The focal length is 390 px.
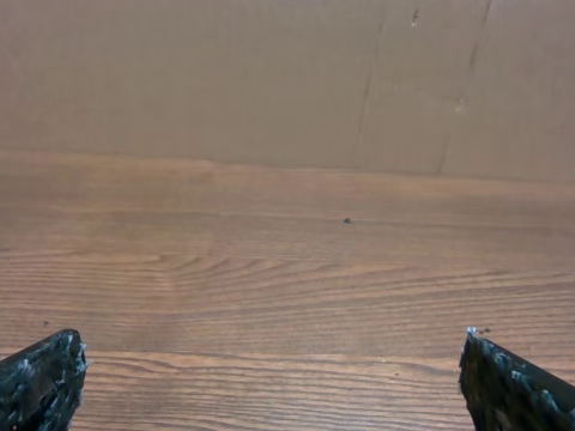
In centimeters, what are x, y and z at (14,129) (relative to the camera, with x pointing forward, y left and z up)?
(57.7, 41.4, 13.0)

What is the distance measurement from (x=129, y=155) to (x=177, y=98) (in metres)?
0.121

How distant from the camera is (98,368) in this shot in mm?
274

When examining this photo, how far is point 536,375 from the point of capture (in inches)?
2.92

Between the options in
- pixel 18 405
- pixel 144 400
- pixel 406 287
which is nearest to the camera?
pixel 18 405

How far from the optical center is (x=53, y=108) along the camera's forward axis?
56.5cm

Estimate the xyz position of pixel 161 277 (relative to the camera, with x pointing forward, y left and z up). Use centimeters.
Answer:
(36.6, 12.0, -5.8)

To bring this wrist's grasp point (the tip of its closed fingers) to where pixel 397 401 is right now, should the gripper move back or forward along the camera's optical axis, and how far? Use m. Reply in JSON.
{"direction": "forward", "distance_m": 0.180}

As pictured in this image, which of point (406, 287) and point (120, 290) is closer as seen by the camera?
point (120, 290)

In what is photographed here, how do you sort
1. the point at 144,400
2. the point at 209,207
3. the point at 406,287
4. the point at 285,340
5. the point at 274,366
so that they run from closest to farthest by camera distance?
the point at 144,400
the point at 274,366
the point at 285,340
the point at 406,287
the point at 209,207

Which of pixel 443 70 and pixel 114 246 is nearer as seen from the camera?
pixel 114 246

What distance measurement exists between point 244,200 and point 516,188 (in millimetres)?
442

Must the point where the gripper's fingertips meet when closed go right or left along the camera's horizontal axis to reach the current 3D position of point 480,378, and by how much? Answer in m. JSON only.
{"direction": "right", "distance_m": 0.047}

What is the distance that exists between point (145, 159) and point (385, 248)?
0.384 metres

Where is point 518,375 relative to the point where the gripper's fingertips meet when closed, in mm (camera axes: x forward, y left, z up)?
(-19, -48, 3)

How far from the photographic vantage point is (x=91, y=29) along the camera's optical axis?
1.701 feet

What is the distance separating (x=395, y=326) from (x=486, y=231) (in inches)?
9.39

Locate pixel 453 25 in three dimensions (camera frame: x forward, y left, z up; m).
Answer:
(0.543, -0.231, 0.264)

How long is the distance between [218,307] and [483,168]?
52.3 centimetres

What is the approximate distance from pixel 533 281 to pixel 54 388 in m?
0.458

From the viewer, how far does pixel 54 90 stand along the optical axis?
553 millimetres

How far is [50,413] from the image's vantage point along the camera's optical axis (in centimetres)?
8.1

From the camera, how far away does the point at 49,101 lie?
1.836 feet

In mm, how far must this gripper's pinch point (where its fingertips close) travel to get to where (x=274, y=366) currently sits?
211

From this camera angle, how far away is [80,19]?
51.2cm

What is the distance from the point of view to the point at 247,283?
369mm

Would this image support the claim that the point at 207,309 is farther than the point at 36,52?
No
